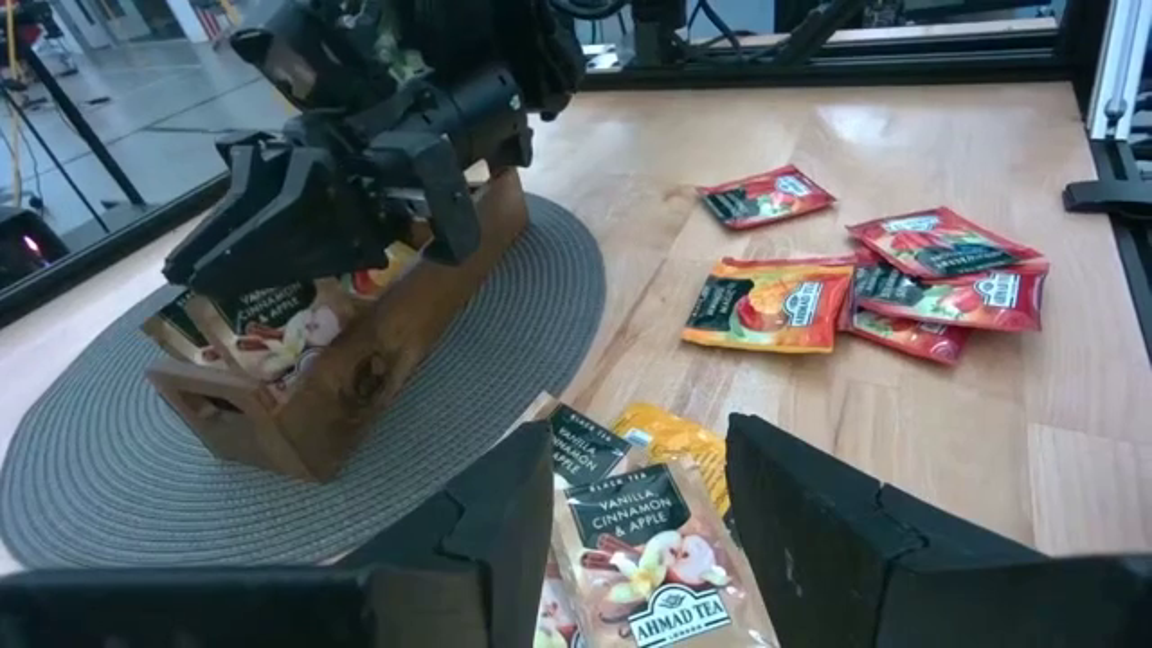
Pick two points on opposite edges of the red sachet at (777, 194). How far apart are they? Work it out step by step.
Actual size ≈ 7.4 cm
Edge pixels: (712, 211), (816, 185)
Size in pixels = sqrt((816 - 712)^2 + (211 - 185)^2) = 107 px
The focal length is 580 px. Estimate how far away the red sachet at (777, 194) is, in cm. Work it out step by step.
Depth = focal length * actual size / size in pixels = 580 * 7.4 / 107 = 40.1 cm
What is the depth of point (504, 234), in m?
0.407
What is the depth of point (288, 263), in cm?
25.0
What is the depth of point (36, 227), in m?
2.061
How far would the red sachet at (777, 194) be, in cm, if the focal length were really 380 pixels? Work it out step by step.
Depth = focal length * actual size / size in pixels = 380 * 7.4 / 107 = 26.3 cm
